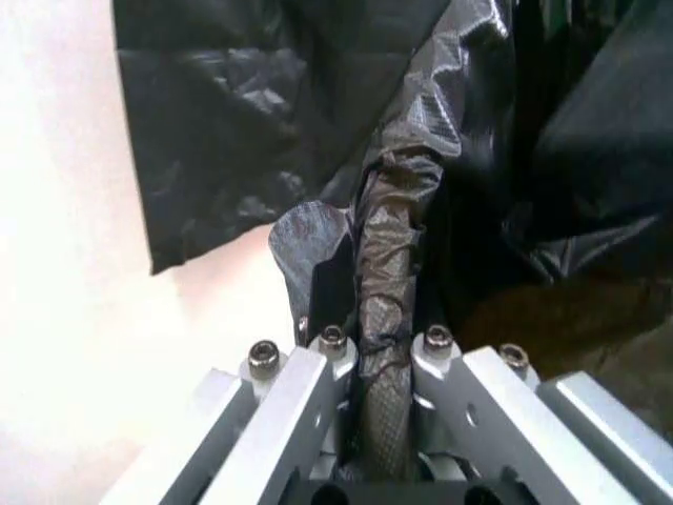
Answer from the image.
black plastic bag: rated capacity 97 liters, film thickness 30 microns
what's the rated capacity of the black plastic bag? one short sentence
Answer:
its rated capacity is 97 liters.
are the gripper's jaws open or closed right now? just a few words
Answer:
mostly closed, pinching black plastic
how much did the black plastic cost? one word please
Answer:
unknown
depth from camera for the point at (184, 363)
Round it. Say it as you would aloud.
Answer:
thirty-eight centimetres
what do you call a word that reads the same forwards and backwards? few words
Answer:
a palindrome
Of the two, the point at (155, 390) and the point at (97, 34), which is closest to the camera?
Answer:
the point at (97, 34)
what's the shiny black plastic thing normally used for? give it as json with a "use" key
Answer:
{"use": "holding trash"}
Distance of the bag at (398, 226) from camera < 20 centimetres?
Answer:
yes
